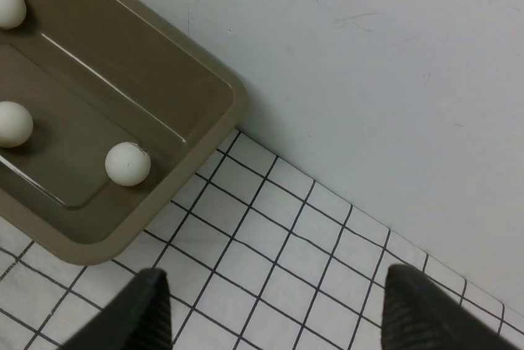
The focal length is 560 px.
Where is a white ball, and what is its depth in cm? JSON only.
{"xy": [127, 161], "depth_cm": 49.3}
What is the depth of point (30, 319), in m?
0.439
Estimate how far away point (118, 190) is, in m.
0.515
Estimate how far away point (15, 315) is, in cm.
43.7
